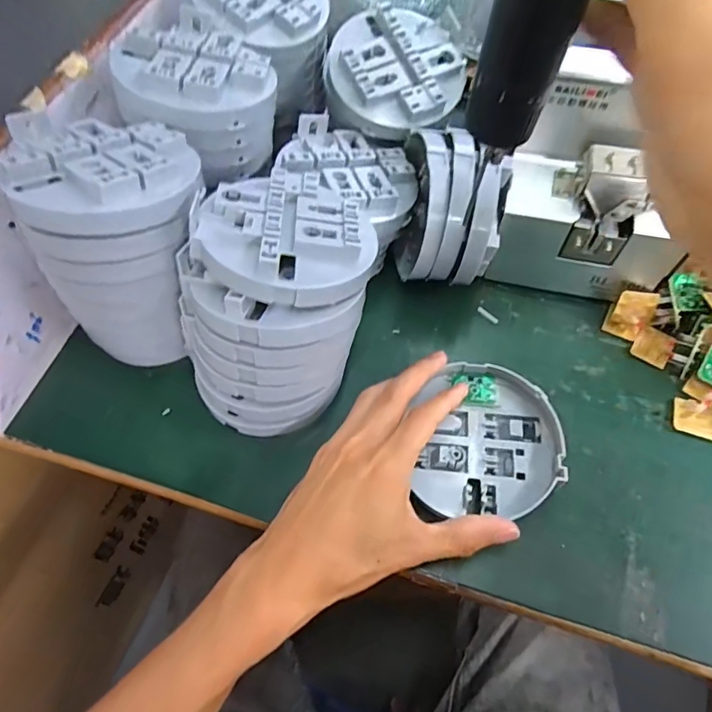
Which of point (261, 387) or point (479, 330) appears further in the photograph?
point (479, 330)

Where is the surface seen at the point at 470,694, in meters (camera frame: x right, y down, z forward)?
(0.107, 0.318, 0.465)

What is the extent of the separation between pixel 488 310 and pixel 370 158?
14.6 cm

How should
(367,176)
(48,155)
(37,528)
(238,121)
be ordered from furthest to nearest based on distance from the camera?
(37,528) > (367,176) > (238,121) > (48,155)

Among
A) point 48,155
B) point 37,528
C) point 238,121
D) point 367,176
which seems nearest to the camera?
point 48,155

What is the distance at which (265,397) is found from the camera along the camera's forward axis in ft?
0.988

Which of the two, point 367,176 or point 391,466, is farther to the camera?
point 367,176

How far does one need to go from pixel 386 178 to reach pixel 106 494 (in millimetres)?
579

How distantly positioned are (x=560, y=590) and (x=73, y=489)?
56.9 cm

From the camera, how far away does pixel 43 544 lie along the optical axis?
59.5cm

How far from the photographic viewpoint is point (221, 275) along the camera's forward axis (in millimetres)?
265

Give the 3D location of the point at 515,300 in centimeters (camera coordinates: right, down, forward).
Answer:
(12.6, -4.4, 39.3)

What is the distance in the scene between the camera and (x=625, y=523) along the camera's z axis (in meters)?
0.309

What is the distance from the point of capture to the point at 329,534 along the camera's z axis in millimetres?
263

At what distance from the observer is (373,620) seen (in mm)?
936

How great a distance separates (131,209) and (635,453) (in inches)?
13.50

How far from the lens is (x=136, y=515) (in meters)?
0.781

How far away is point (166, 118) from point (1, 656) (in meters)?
0.655

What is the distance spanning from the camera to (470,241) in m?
0.328

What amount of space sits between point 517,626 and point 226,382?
38.4cm

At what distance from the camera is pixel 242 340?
0.870 ft

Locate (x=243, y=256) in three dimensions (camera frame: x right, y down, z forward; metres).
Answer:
(-0.060, -0.053, 0.262)

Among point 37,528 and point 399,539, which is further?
point 37,528
